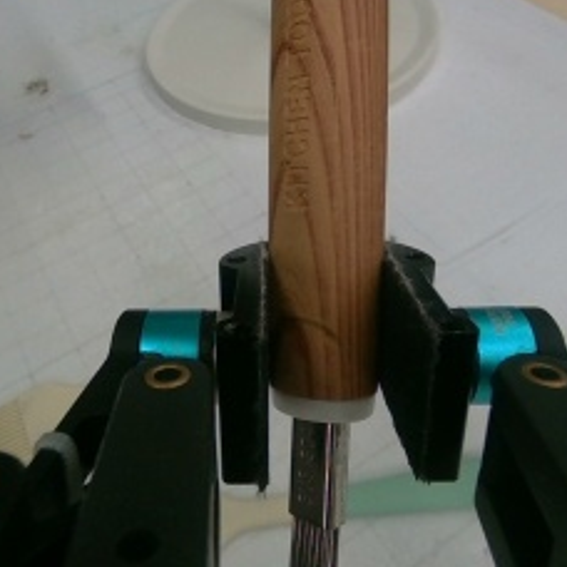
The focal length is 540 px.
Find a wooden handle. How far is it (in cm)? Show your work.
Position in the image: (329, 1)
Edge pixels: (272, 185), (384, 185)
Size in the image = 384 − 272 = 112 px
Physical size ≈ 1.9 cm
Depth = focal length × physical size ÷ size in the image = 540 × 1.9 ÷ 112 = 9.2 cm
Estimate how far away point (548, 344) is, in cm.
7.7
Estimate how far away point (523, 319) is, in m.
0.080
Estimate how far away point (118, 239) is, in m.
0.298
